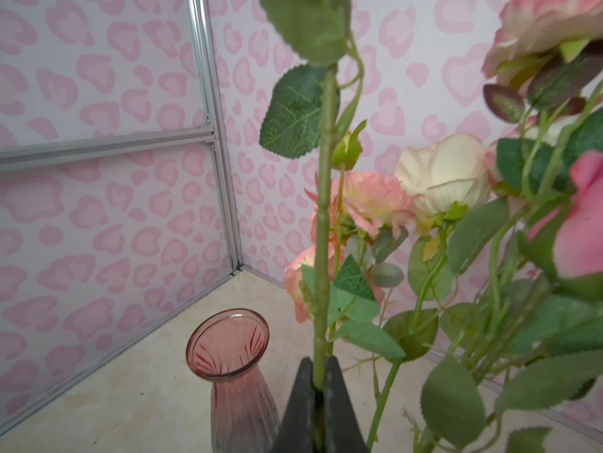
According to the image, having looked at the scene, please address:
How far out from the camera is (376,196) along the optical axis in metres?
0.162

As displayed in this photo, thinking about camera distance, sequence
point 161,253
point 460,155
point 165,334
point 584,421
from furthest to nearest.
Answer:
point 161,253 > point 165,334 > point 584,421 > point 460,155

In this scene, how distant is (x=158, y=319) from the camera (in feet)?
2.349

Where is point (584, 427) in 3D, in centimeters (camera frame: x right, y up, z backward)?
(48.2, -32.0, -39.9)

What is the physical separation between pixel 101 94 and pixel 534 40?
2.154ft

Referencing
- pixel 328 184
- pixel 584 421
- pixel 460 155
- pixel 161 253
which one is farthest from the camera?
pixel 161 253

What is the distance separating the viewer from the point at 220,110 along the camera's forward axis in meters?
0.682

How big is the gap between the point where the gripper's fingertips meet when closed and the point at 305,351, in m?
0.502

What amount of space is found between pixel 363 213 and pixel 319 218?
0.098 m

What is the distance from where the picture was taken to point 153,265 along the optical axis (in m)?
0.675

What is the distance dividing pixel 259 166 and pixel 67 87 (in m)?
0.375

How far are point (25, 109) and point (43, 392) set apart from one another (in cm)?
51.5

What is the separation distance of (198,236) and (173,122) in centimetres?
29.1

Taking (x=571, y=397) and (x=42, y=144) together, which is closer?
(x=571, y=397)

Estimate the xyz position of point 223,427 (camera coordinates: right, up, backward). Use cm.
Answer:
(-10.2, -24.9, -34.1)

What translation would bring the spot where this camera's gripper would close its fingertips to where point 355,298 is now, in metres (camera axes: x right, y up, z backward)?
(0.028, 0.010, -0.057)

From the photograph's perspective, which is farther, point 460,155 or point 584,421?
point 584,421

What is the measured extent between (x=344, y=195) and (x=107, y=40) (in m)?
0.601

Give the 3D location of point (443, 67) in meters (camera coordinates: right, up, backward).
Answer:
(0.223, 0.232, -0.383)

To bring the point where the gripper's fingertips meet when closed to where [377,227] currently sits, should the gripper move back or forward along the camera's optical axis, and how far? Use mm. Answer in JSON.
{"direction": "forward", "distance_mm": 67}

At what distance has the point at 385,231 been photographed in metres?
0.183

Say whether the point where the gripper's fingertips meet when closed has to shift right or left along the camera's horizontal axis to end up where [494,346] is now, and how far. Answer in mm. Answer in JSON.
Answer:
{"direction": "right", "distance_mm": 97}

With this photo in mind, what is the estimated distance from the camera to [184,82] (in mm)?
627

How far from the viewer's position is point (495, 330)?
12.6 cm

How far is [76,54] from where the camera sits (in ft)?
1.557

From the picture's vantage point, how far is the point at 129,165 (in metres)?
0.580

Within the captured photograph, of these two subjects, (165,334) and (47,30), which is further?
(165,334)
